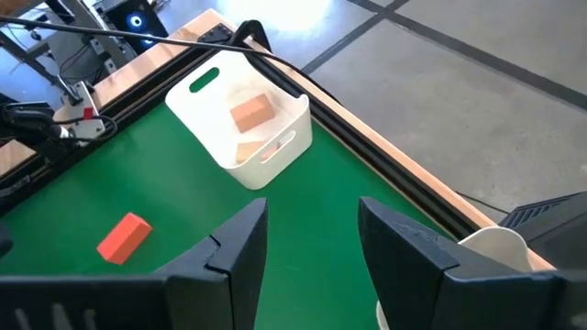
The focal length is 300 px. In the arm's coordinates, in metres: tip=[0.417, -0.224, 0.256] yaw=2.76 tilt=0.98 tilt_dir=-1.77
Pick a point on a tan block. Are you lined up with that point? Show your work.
Tan block: at (250, 112)
Where the gripper would land if lowered vertically: (365, 313)
Error right in the image: about -0.127 m
Error up in the image: about 0.268 m
Image right, in the arm's axes = (cos(yaw), sin(yaw)) = (cos(2.76), sin(2.76)) = (-0.928, 0.372)
Image up, in the arm's axes = (-sin(yaw), cos(yaw)) = (-0.372, -0.928)
Move = error right * image right + error up * image up = -0.127 * (-0.928, 0.372) + 0.268 * (-0.372, -0.928) = (0.018, -0.296) m
Target = tip + move = (0.417, -0.224) + (0.018, -0.296) = (0.435, -0.520) m
Distance to move = sqrt(0.018^2 + (-0.296)^2) = 0.297 m
Lined up (within 0.02 m)? 0.297 >= 0.02, so no
